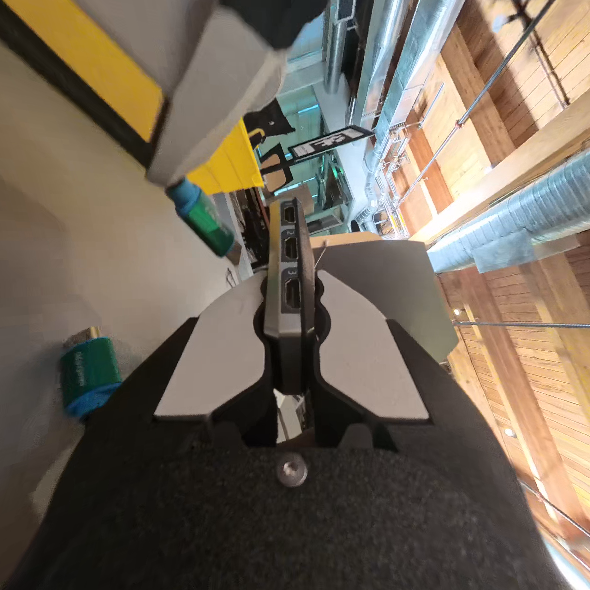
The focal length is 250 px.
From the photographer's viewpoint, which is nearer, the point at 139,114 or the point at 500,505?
the point at 500,505

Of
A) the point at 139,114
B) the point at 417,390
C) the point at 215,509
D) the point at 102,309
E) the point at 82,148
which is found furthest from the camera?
the point at 139,114

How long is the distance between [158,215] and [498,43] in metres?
4.071

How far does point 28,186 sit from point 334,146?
1.021 meters

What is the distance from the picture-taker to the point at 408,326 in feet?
1.743

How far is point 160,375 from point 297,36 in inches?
3.57

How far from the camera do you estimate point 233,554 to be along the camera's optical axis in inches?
1.56

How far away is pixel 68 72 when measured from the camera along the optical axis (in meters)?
0.160

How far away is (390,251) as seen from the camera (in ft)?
1.856

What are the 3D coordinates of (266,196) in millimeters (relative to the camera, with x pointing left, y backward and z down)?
(491, -4448, -1736)

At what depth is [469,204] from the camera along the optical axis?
2.930m

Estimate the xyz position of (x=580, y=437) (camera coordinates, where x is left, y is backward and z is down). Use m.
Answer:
(-3.527, -3.163, 1.757)

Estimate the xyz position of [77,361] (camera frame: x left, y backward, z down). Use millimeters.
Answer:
(91, -106, 28)

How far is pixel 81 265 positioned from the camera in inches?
5.35

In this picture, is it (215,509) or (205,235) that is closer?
(215,509)

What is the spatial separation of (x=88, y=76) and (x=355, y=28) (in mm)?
6461

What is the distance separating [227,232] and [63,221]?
9.7 cm

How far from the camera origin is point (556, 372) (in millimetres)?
3214

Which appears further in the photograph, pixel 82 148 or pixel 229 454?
pixel 82 148

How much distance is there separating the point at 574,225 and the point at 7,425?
8.532 ft

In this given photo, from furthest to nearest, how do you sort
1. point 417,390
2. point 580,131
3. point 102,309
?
point 580,131 > point 102,309 > point 417,390

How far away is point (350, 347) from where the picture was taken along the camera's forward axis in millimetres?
82

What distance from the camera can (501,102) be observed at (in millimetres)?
2766
